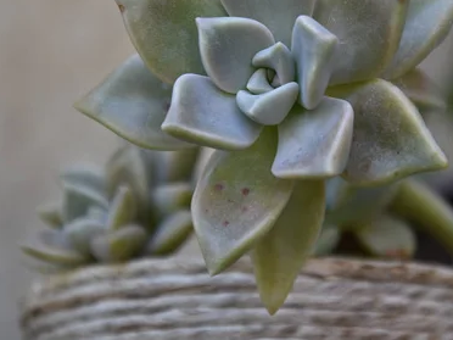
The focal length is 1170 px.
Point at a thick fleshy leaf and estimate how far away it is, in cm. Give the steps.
Pixel: (238, 201)
Opposite edges: (208, 269), (272, 127)
Span in pixels = √((272 - 208)² + (269 - 127)²) = 156 px
Physical span ≈ 3.0 cm
Depth = focal length · physical span / span in pixels = 1170 · 3.0 / 156 = 22.5 cm
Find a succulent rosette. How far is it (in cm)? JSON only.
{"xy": [281, 77], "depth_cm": 22.9}
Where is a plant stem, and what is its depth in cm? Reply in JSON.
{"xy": [440, 222], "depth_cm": 29.2}
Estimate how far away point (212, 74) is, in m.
0.231
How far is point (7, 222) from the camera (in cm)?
38.3
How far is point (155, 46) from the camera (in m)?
0.233
